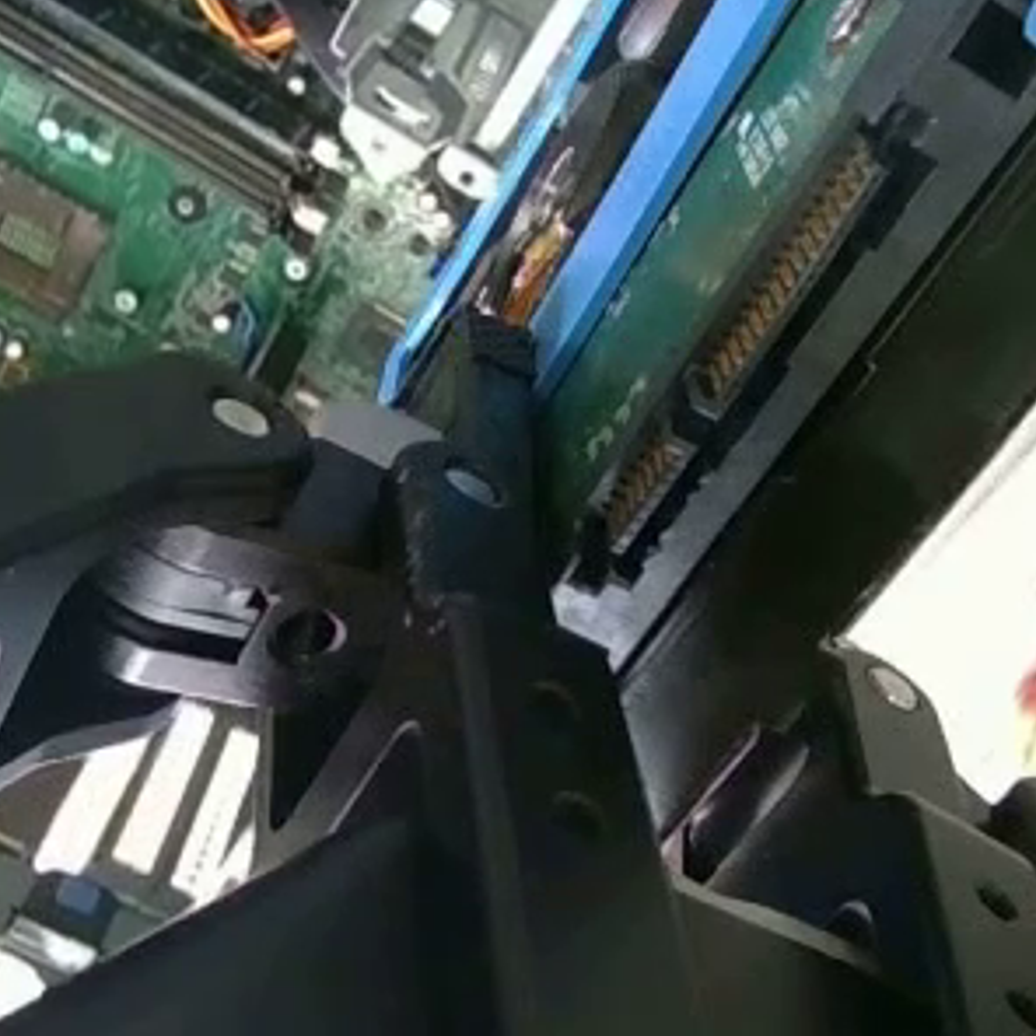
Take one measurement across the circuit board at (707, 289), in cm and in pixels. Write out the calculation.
Physical size ≈ 5.4 cm
Edges: (562, 514), (895, 0)
Apparent size = √((895 - 562)² + (514 - 0)²) = 612 px
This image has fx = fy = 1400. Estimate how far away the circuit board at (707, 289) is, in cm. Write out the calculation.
Depth = focal length × physical size / apparent size = 1400 × 5.4 / 612 = 12.4 cm
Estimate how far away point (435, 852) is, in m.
0.080
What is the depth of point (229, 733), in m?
0.509
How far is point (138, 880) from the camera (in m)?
0.432
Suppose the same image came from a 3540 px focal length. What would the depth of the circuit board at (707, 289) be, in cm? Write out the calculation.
Depth = focal length × physical size / apparent size = 3540 × 5.4 / 612 = 31.2 cm
